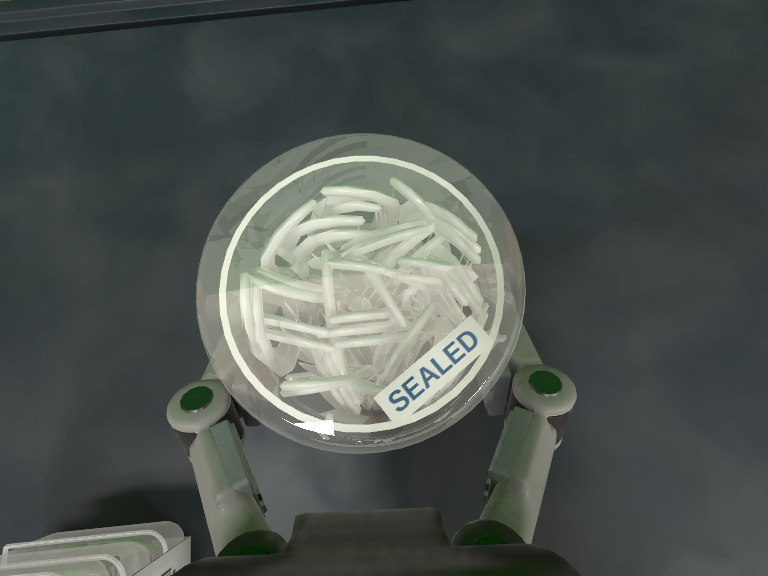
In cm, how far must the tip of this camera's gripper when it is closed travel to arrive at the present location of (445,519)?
8.6

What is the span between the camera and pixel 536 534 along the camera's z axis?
153 mm

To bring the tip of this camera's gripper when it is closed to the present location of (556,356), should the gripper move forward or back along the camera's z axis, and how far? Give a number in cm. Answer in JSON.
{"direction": "forward", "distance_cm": 4.8}

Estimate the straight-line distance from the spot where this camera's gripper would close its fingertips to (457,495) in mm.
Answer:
82

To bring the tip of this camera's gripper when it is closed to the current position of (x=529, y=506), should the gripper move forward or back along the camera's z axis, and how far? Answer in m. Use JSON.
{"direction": "back", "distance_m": 0.046}

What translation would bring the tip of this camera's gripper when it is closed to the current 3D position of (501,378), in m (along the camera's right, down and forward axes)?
(0.029, 0.010, -0.026)

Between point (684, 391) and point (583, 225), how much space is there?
7.5cm

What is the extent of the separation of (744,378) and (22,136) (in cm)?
32.7

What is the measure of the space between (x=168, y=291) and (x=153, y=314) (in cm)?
1.1

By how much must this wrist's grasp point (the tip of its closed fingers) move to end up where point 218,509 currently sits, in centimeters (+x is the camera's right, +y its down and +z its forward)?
(-2.6, 2.8, -4.6)

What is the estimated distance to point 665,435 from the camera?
6.30 inches

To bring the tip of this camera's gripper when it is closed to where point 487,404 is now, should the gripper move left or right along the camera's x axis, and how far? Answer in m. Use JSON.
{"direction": "right", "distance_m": 0.028}

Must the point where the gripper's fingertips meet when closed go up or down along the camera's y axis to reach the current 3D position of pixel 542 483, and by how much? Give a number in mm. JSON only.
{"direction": "down", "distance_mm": 26}

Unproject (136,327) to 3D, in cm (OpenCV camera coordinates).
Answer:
(-10.2, 1.6, 17.5)

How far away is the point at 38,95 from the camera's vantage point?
8.02 inches

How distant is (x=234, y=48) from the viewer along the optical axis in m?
0.208

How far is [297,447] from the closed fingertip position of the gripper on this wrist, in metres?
0.072

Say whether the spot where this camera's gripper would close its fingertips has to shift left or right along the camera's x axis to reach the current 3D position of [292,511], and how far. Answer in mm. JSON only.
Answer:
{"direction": "left", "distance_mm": 30}

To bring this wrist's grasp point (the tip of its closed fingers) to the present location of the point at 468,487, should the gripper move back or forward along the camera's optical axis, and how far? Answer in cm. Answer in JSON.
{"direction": "forward", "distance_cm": 3.7}

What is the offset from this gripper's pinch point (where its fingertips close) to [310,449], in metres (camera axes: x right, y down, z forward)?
(-0.025, 0.051, 0.042)
